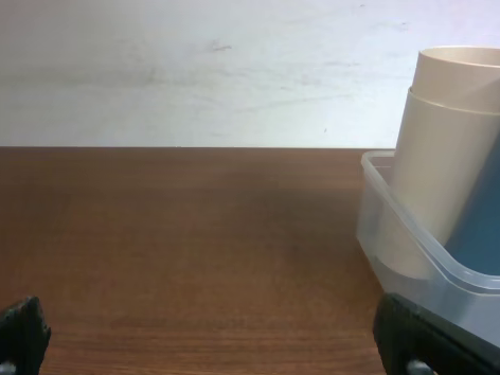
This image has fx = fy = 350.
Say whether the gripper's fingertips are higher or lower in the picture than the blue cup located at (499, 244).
lower
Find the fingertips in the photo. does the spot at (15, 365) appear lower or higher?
lower
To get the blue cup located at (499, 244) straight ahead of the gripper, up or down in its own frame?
down
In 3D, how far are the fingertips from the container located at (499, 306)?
21.9 cm
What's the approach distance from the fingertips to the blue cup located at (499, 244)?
11.7 cm
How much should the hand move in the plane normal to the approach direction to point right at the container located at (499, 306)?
18.0 cm to the right, then 8.7 cm down
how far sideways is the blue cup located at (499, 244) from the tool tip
19.0 cm to the right
